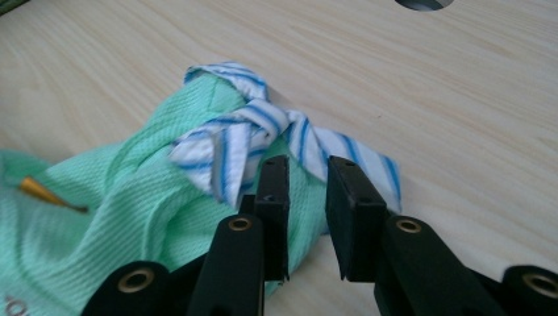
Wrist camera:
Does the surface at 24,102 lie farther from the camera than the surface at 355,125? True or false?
True.
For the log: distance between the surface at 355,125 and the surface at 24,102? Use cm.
Best guess: 24.1 cm.
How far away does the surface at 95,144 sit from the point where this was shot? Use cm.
Roughly 18.7 cm from the viewpoint.
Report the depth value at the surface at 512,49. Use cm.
Depth: 19.3 cm.
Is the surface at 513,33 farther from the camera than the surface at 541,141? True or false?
True.
